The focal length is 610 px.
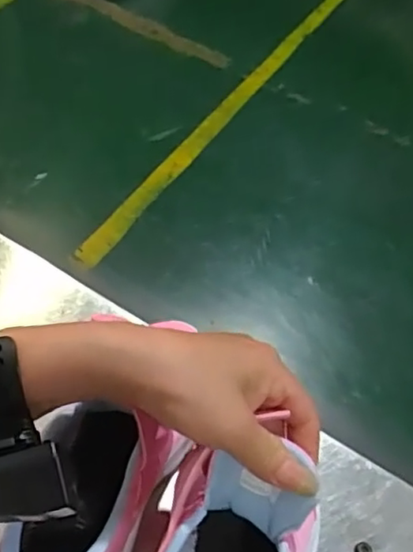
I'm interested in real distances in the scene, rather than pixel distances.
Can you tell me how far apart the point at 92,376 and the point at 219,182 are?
0.371 m

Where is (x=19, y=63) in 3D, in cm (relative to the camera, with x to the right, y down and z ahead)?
(-21.8, -24.6, 70.5)

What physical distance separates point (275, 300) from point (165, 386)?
0.902 feet

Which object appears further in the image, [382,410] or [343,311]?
[343,311]

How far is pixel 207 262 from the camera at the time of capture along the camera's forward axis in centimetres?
55.9

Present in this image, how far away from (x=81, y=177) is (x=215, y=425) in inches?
15.09

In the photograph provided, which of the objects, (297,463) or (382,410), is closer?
(297,463)

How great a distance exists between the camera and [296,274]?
0.558 metres

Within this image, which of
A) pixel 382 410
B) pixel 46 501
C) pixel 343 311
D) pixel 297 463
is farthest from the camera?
pixel 343 311

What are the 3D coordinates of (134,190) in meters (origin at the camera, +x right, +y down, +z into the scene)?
(-0.072, -0.083, 0.600)

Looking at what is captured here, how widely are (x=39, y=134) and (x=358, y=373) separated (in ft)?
1.299

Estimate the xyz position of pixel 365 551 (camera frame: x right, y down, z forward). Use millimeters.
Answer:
(102, 179, 401)

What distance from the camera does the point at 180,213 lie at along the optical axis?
0.587 metres

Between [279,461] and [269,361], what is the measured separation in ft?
0.162

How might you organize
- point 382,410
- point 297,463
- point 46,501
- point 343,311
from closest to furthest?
point 46,501 → point 297,463 → point 382,410 → point 343,311

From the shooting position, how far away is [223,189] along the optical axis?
609mm

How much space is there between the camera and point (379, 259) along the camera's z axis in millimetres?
579

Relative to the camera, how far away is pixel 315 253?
22.49 inches

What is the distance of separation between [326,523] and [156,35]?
1.927ft

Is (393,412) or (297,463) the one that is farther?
(393,412)

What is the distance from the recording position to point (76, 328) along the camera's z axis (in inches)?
11.25

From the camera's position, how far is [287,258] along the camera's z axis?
0.566 m

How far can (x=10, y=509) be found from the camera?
27.2 centimetres
